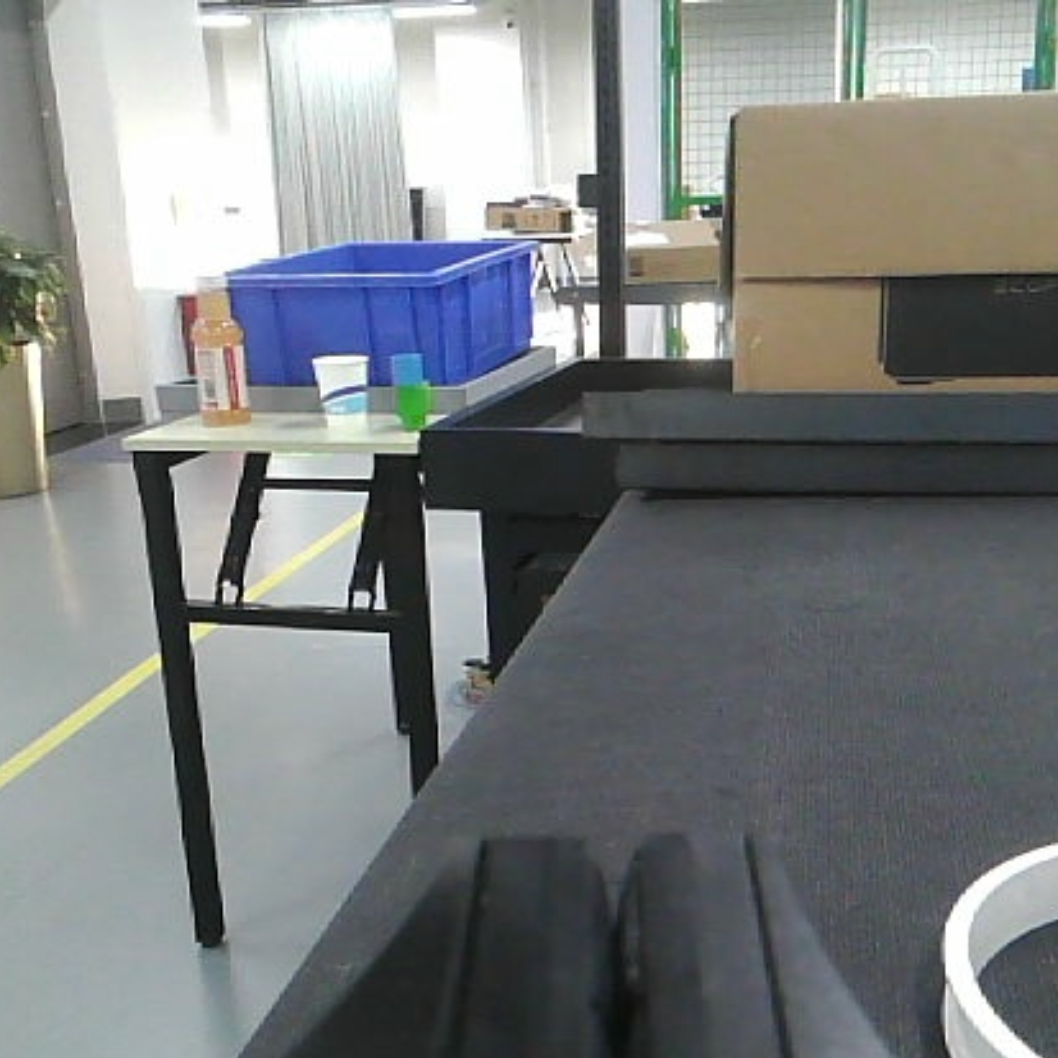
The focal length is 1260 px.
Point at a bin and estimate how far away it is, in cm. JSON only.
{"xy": [377, 308], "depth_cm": 169.4}
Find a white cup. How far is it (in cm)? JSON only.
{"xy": [339, 382], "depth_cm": 162.8}
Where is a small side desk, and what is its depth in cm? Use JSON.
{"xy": [285, 436], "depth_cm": 160.7}
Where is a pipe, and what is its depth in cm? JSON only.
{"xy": [979, 1028], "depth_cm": 33.7}
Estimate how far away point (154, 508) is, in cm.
162.8
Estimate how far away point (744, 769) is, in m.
0.545
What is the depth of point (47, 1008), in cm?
175.1
